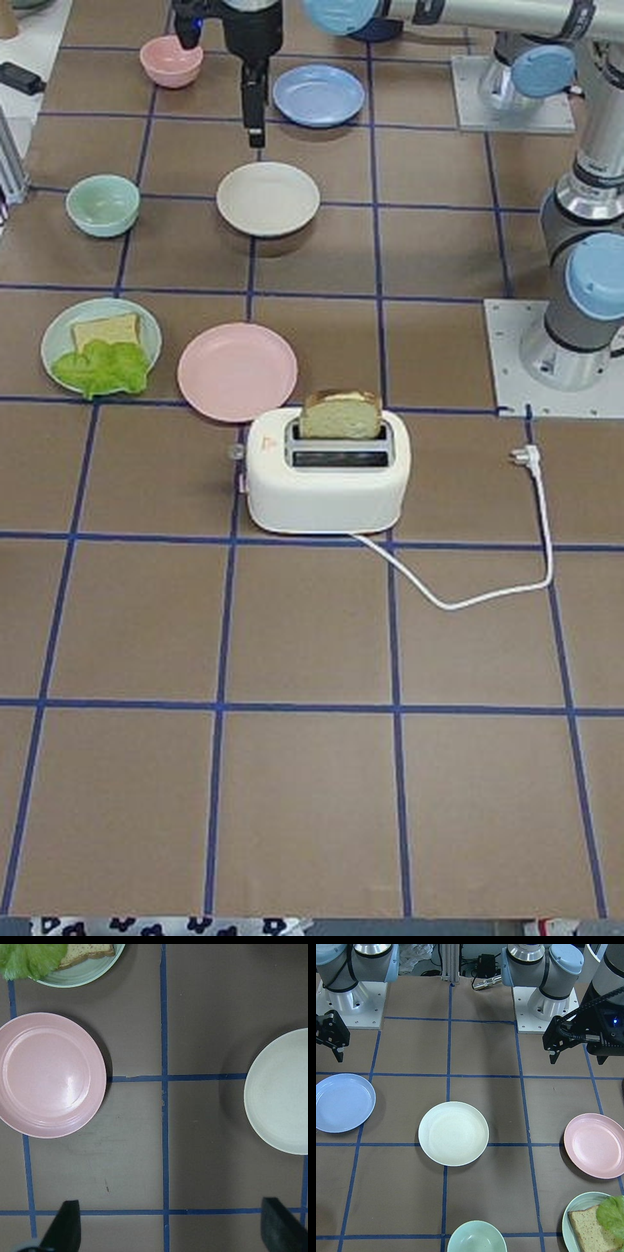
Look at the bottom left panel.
More than 100 centimetres between the camera and the spot at pixel column 147, row 1233?
=> no
What depth does the camera see the pink plate seen at column 44, row 1075 at? No need to be exact. Write numbers in words.
=> forty-nine centimetres
Less than 100 centimetres between the lens and the cream plate seen at column 299, row 1090?
=> yes
What distance is the spot at pixel column 0, row 1106 from the camera at? No need to be exact. Write numbers in words.
=> forty-eight centimetres
does the camera sit more than 20 centimetres from the spot at pixel column 102, row 1151
=> yes
Report the point-to-point distance between the spot at pixel column 102, row 1151 and the pink plate seen at column 44, row 1075. No need to be exact. Write numbers in words.
=> sixteen centimetres
what is distance of the spot at pixel column 208, row 1235 to the camera
No need to be exact. Write numbers in words.
=> fifty-four centimetres
